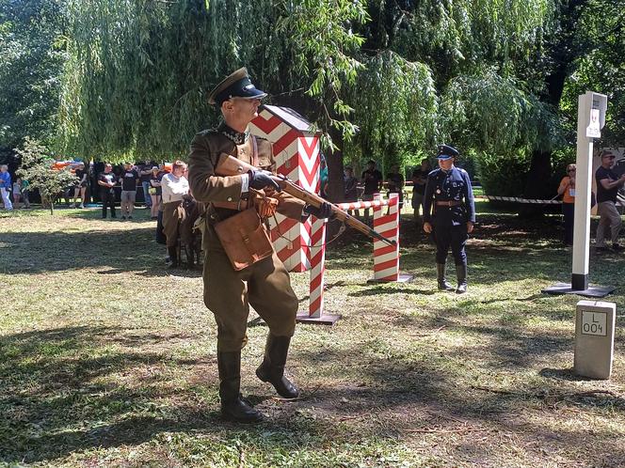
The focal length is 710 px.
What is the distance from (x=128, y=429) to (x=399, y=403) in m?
1.91

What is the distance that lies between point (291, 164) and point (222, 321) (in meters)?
6.82

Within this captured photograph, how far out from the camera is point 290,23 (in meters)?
7.62

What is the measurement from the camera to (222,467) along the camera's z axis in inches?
158

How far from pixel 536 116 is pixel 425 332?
29.0ft

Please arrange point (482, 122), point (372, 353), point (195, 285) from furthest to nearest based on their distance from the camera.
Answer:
point (482, 122) > point (195, 285) > point (372, 353)

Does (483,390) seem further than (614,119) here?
No

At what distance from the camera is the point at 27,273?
11.8 meters

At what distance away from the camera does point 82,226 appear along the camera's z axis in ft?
67.6

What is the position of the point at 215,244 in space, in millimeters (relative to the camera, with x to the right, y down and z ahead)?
(-633, 70, 4598)

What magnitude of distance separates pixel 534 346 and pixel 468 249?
8.50 metres

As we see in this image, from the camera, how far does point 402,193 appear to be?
71.9 ft

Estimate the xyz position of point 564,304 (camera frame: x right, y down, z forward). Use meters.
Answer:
(3.16, 0.88, 8.88)

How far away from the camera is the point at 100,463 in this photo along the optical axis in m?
4.07

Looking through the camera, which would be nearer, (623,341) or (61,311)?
(623,341)

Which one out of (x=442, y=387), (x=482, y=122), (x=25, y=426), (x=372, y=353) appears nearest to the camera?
(x=25, y=426)

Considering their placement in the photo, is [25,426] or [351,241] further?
[351,241]

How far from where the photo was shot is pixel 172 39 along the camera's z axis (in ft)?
42.5

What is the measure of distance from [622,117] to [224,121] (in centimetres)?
1299

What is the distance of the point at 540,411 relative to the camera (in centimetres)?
500

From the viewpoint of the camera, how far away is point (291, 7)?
24.6ft

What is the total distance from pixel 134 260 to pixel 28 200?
1894cm

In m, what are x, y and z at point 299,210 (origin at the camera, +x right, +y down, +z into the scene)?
(-0.09, -0.17, 5.01)
